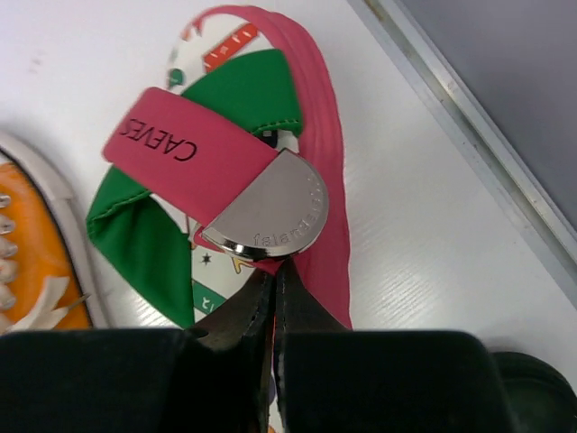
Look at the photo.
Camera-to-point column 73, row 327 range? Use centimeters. Approximately 23.3 cm.
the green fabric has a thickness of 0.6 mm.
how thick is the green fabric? the green fabric is 0.6 mm thick.
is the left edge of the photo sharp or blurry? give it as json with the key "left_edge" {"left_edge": "blurry"}
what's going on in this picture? a close-up from a gripper's camera shows its dark jaws at a pinkish-red strap-like item with other colourful things around it on a pale surface.
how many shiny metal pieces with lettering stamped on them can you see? there's just one.
